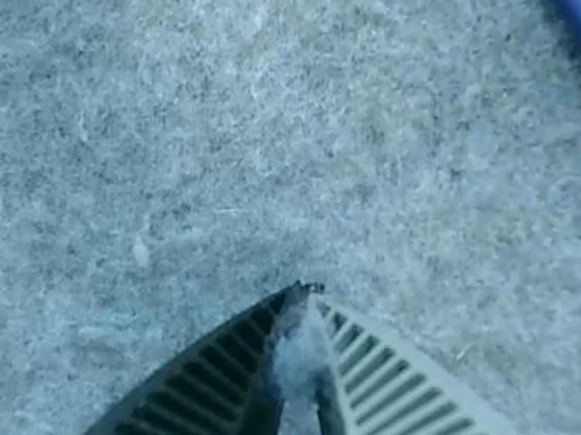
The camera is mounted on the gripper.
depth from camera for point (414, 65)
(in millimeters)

Around 128 mm.

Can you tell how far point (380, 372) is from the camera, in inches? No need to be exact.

Around 4 in.

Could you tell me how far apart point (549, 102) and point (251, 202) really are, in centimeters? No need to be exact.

Around 6 cm.

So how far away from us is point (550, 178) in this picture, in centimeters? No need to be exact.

Around 12 cm.

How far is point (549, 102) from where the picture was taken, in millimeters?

Around 121 mm.

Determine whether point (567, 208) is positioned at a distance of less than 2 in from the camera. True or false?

False.

